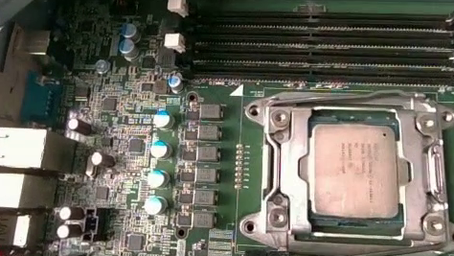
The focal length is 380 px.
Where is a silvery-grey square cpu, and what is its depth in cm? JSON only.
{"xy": [356, 168], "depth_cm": 17.2}
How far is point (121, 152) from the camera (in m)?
0.189
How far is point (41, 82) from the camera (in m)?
0.196
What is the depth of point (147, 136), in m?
0.191
